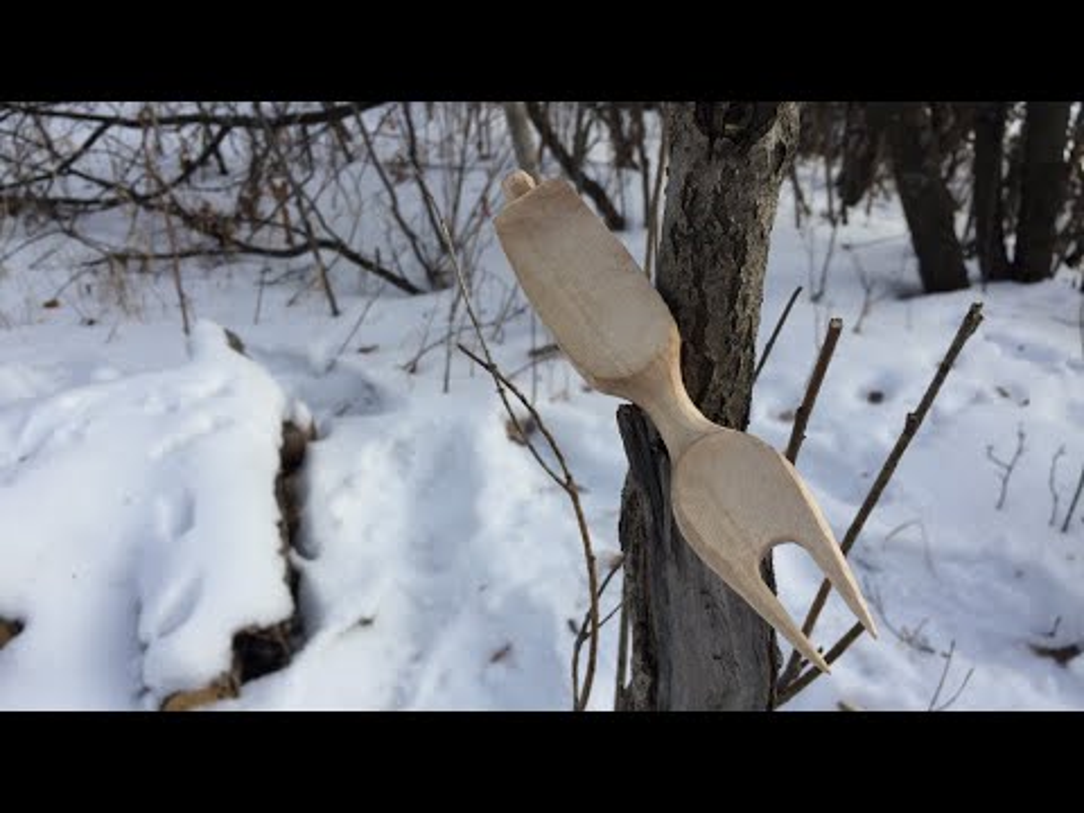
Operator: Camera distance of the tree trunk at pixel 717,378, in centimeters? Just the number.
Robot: 52.6
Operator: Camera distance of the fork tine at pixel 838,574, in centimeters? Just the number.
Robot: 43.1
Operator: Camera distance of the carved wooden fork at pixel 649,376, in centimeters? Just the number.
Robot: 47.5
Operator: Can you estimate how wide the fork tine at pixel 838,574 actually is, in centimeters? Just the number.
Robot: 1.1
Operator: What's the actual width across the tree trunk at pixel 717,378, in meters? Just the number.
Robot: 0.062
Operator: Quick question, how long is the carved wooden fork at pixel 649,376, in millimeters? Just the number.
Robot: 262
